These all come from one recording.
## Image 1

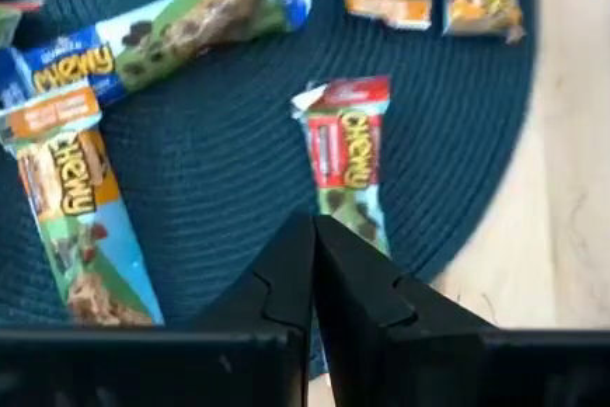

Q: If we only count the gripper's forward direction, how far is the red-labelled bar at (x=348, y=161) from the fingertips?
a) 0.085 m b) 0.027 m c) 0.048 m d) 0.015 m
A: a
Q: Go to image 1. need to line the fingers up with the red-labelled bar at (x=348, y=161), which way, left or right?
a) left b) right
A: b
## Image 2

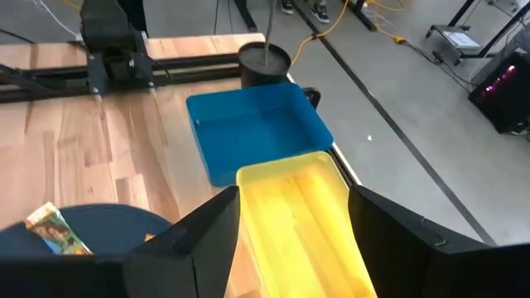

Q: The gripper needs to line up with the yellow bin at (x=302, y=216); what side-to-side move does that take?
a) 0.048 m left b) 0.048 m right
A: b
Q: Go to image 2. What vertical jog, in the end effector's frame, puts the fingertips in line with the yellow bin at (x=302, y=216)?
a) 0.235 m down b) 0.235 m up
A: a
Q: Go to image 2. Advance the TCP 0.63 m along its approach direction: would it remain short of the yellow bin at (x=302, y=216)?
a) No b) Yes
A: a
